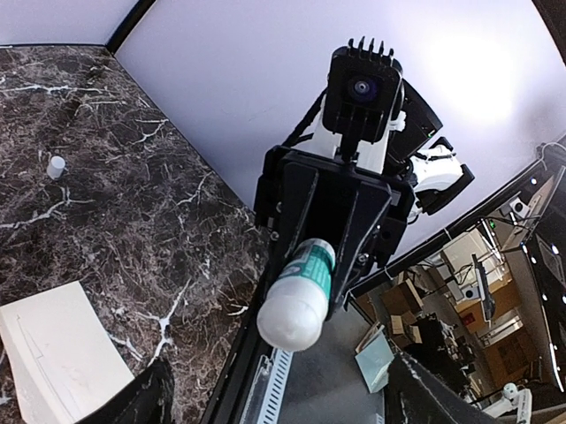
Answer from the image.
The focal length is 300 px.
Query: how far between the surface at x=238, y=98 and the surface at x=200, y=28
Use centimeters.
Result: 22.0 centimeters.
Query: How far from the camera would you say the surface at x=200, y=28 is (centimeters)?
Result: 66.7 centimeters.
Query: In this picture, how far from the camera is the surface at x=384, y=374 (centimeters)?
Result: 74.6 centimeters.
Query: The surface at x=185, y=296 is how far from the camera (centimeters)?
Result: 44.0 centimeters.
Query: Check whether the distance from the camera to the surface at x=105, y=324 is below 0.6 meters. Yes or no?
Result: Yes.
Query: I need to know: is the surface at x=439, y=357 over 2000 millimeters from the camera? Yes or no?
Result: Yes.
